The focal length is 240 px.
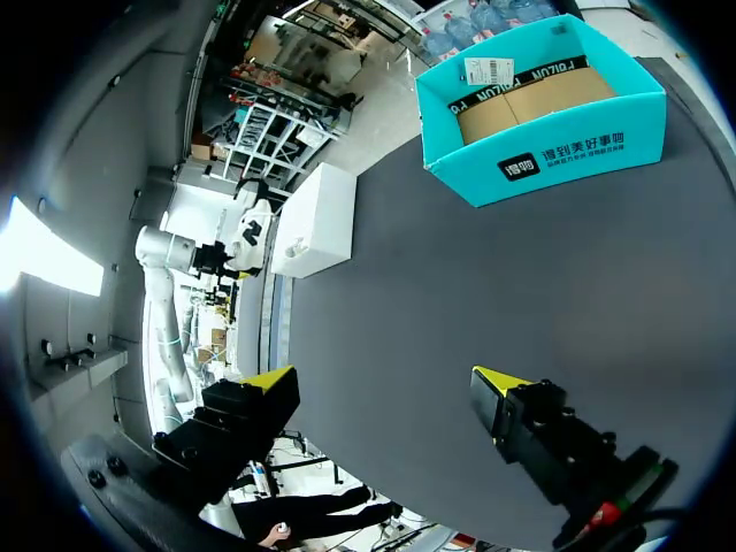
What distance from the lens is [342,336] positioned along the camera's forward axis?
2.291 feet

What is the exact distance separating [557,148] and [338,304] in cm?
67.8

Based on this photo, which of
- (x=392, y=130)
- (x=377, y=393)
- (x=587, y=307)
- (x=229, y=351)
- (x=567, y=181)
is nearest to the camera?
(x=587, y=307)

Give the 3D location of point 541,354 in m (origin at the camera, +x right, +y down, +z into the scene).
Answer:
(0.236, 0.109, 0.300)

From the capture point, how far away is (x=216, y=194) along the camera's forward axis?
3824 millimetres

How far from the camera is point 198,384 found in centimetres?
131.3

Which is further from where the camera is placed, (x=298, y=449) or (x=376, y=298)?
(x=298, y=449)

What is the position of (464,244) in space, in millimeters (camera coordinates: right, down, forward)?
(150, -74, 439)

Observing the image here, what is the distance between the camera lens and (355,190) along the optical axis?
77.1 centimetres

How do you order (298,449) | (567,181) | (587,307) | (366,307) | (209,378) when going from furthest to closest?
(298,449) → (209,378) → (366,307) → (567,181) → (587,307)

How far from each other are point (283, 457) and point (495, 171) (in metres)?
4.56

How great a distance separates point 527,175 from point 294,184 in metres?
4.59

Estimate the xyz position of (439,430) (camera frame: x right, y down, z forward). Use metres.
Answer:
(0.107, 0.289, 0.402)

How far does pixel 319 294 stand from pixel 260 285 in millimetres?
1038

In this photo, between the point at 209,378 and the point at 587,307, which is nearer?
the point at 587,307

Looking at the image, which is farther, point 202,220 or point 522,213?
point 202,220

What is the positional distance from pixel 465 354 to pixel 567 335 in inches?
7.28

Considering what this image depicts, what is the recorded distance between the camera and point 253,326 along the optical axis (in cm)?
164.3

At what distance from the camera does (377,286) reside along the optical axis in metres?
0.61

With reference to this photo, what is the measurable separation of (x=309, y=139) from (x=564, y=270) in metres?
3.71

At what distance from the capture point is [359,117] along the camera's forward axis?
2.74 metres

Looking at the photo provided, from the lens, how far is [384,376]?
1.772ft

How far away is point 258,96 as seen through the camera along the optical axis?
209.0 centimetres
